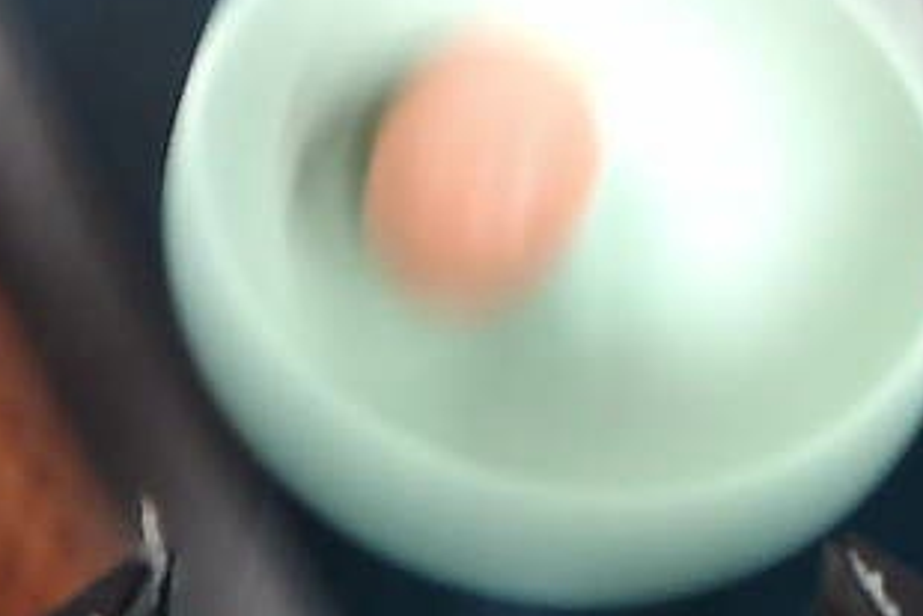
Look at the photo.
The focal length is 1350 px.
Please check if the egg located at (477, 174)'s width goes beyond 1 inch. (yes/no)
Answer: yes
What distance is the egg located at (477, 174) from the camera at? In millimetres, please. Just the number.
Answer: 254
